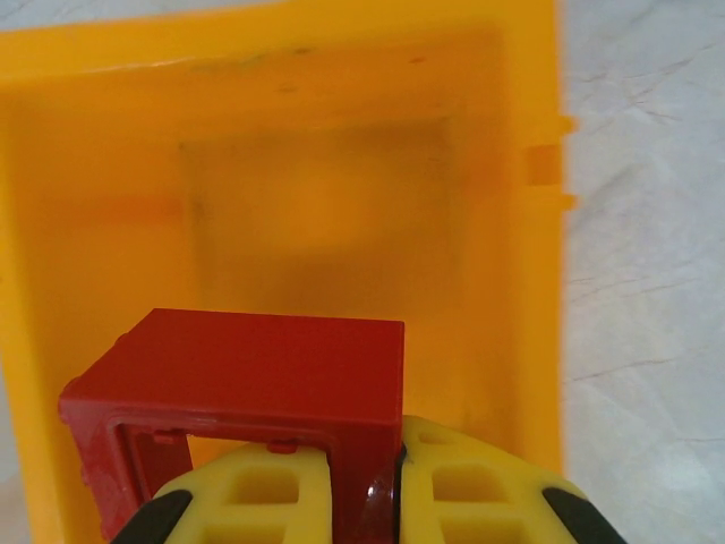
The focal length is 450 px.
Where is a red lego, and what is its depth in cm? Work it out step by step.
Position in the image: (283, 382)
Edge pixels: (65, 421), (400, 430)
Span in the image = √((400 − 65)² + (430 − 421)²) = 335 px
Real span ≈ 5.6 cm
Depth = focal length × real span ÷ span in the image = 450 × 5.6 ÷ 335 = 7.5 cm
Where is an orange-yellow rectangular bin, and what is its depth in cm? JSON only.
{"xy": [315, 158], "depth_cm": 15.7}
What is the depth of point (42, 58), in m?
0.085
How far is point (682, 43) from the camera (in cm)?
14.5
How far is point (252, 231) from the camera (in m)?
0.165
